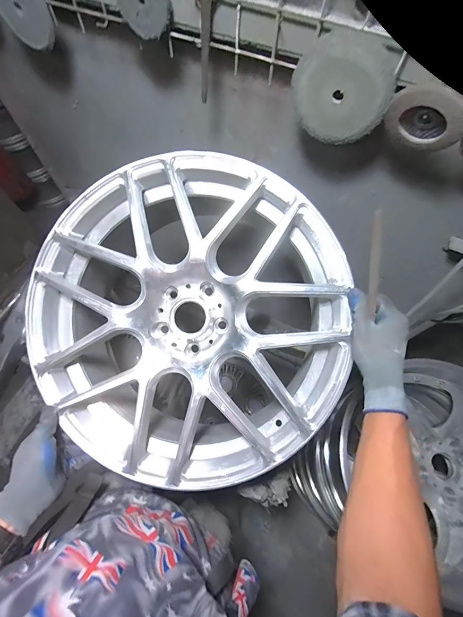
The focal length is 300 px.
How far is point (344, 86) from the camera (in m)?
0.389
